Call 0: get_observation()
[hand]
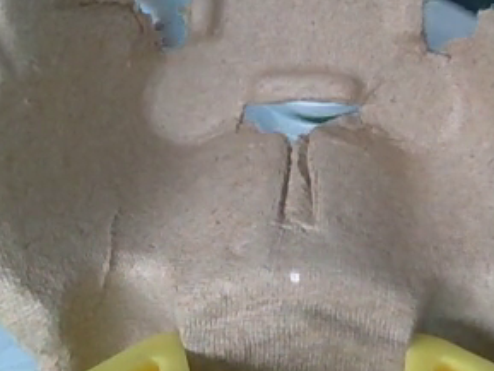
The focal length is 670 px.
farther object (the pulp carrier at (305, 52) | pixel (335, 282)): The pulp carrier at (305, 52)
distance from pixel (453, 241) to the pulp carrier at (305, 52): 1.6 inches
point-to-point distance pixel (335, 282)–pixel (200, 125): 1.4 inches
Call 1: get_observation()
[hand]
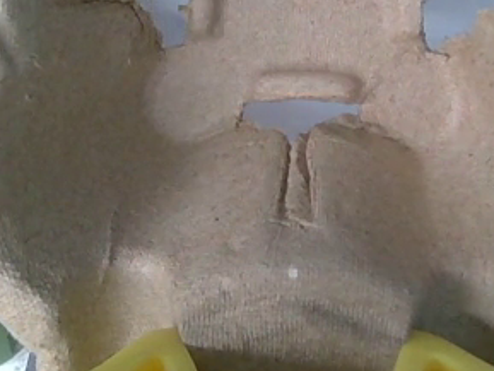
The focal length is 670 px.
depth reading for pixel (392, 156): 4.0 inches
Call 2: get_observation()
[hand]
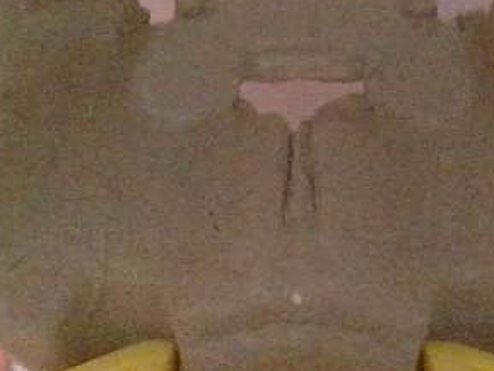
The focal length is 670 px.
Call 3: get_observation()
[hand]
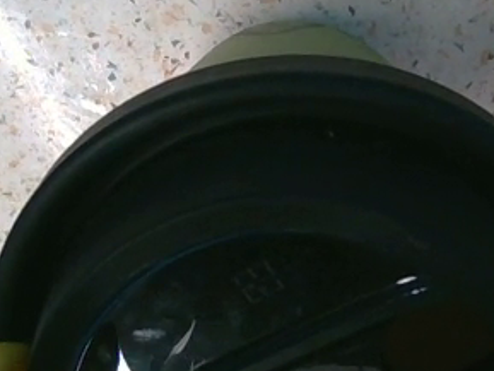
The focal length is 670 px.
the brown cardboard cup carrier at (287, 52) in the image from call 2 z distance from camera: 4.5 inches
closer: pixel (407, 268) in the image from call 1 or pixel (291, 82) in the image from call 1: Pixel (407, 268) in the image from call 1
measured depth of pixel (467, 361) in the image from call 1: 3.2 inches
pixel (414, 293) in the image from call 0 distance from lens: 3.6 inches
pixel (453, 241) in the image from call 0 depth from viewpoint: 3.8 inches
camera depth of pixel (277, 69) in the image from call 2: 4.5 inches
